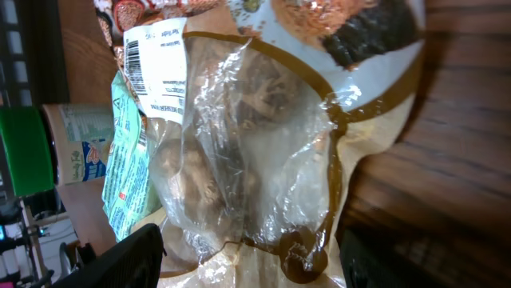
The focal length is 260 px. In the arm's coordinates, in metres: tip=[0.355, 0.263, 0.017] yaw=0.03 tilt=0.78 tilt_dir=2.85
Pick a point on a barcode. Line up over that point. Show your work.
Barcode: pixel (133, 68)
Where the gripper would land: (268, 228)
Offset right in the picture ≈ -0.083 m
Offset up in the picture ≈ 0.064 m
Picture right, in the arm's axes = (cos(yaw), sin(yaw)) = (cos(0.03), sin(0.03)) = (1.000, 0.030)
Picture up, in the arm's axes = (-sin(yaw), cos(yaw)) = (-0.030, 1.000)
Move = offset right × picture right + offset up × picture up = -0.083 × (1.000, 0.030) + 0.064 × (-0.030, 1.000) = (-0.085, 0.062) m
New position = tip + move = (0.355, 0.263) + (-0.085, 0.062) = (0.270, 0.325) m
Distance to move = √((-0.085)² + 0.062²) = 0.105 m
Lined up before moving (within 0.02 m)? 0.105 ≥ 0.02, so no
